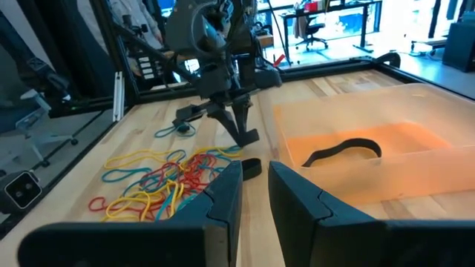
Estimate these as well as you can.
**Question:** Report fingertip-to-orange translucent bin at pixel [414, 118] range. (in cm)
**Answer:** 41.8 cm, roughly.

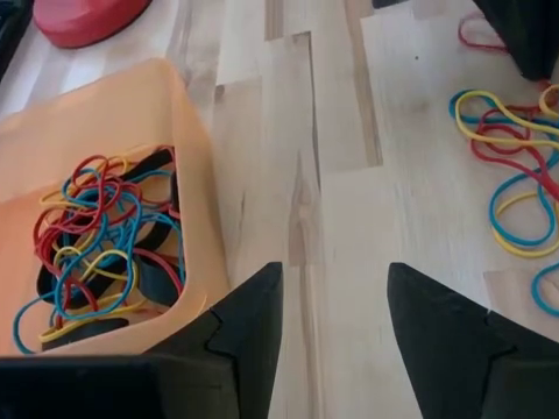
**Question:** Report fingertip-to-orange translucent bin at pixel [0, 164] range. (in cm)
**Answer:** 31.6 cm, roughly.

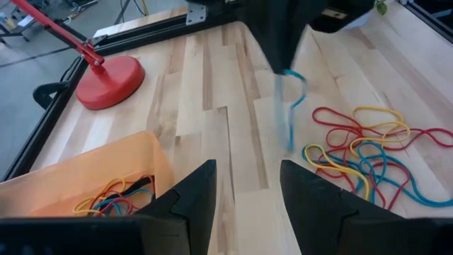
**Question:** Report fingertip-to-orange translucent bin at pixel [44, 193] range. (in cm)
**Answer:** 35.1 cm, roughly.

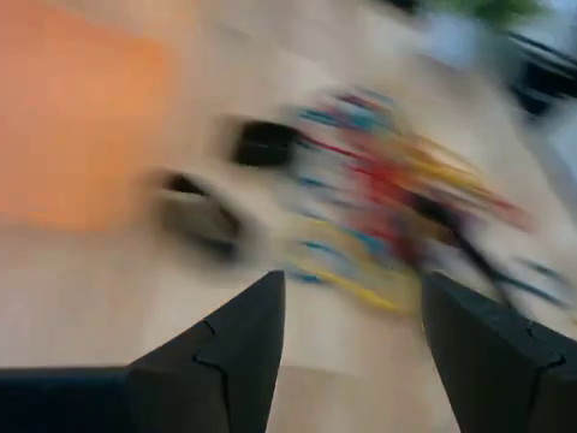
**Question:** Report fingertip-to-orange translucent bin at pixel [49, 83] range. (in cm)
**Answer:** 20.3 cm, roughly.

